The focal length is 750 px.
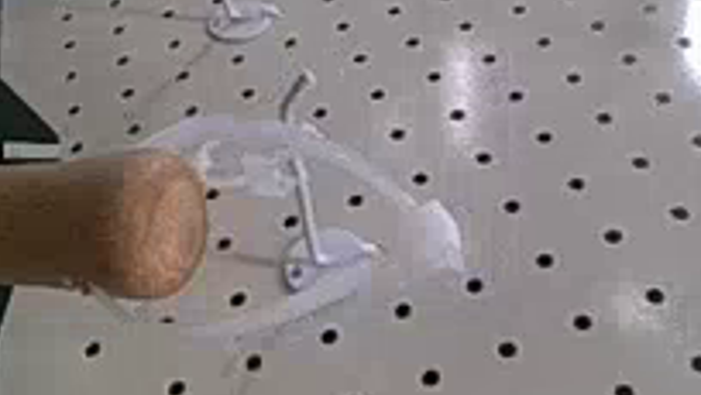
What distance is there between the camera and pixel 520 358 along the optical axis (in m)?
0.26

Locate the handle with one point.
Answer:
(8, 224)

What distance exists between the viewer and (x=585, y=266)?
0.28m

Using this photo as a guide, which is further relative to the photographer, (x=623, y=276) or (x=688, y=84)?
(x=688, y=84)

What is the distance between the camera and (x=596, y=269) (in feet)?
0.91

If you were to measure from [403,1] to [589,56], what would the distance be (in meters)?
0.10

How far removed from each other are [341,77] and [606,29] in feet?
0.43

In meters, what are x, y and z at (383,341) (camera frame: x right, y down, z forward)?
(0.012, 0.053, 0.271)

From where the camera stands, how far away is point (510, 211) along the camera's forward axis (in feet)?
0.99

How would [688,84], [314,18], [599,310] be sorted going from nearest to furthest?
[599,310], [688,84], [314,18]

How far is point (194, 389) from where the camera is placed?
0.883 ft

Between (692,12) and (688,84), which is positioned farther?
(692,12)

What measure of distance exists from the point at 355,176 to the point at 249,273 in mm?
63

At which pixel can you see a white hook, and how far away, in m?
(324, 252), 0.296 m

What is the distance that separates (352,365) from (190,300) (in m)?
0.07

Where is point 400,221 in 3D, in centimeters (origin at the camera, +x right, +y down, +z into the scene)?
(2.0, 1.0, 30.5)

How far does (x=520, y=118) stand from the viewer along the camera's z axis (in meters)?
0.33

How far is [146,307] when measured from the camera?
29.5 centimetres

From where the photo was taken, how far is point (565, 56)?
1.164 feet
